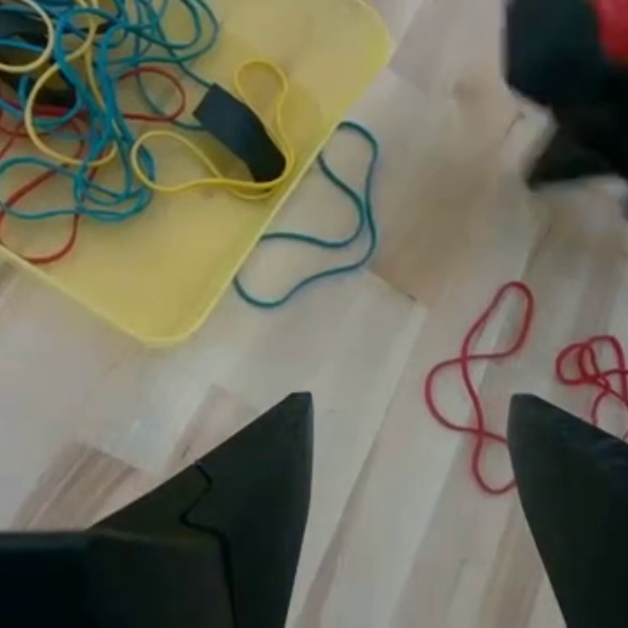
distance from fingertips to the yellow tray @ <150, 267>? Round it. approx. 20 cm
